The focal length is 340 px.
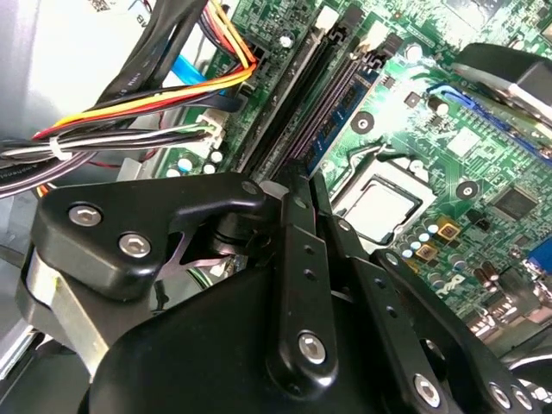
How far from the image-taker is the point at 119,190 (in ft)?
0.284

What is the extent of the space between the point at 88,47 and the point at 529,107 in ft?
0.653

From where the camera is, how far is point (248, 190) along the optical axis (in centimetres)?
11.9

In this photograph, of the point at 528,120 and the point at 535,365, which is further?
the point at 535,365

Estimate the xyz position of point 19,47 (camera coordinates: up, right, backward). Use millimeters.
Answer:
(83, -136, -180)

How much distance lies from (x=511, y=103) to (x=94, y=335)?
0.445 ft

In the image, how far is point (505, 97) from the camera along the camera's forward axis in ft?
0.364

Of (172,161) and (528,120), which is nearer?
(528,120)

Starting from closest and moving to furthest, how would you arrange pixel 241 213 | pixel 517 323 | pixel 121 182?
pixel 121 182, pixel 241 213, pixel 517 323

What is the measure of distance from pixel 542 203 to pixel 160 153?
223 mm

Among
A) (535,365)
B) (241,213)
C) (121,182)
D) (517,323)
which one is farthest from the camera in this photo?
(517,323)

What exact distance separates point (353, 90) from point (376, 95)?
0.054ft

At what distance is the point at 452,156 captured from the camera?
0.183 metres

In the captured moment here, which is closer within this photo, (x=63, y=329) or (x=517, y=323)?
(x=63, y=329)

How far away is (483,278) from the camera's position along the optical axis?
217 millimetres

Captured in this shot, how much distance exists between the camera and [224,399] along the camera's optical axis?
5.6 centimetres

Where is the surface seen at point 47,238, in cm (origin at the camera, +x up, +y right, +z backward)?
(-0.7, -4.7, -6.9)

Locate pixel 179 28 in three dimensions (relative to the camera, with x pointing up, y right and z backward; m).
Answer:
(0.056, -0.031, -0.109)

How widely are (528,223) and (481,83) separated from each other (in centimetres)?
12.5

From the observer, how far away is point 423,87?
165 mm

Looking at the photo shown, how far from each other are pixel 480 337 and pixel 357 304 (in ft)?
0.690

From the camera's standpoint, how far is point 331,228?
127mm

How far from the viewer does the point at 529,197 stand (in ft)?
0.631
